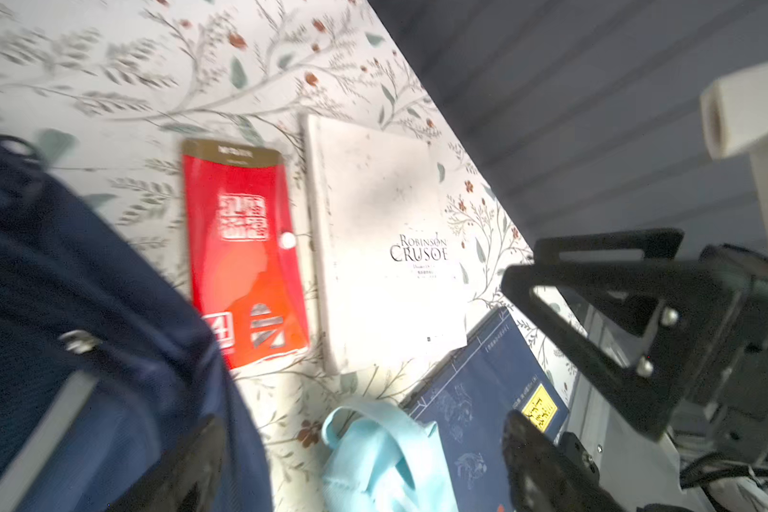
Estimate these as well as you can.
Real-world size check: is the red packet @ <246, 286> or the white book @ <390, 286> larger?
The white book.
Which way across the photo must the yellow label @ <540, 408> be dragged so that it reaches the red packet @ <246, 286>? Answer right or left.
Left.
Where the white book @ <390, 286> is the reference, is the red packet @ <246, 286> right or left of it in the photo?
Left.
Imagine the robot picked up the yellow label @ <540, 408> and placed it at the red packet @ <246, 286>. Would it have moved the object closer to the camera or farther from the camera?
Closer.
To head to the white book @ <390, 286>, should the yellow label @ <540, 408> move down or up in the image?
Up.
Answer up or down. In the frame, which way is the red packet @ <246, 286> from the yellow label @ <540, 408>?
Up.
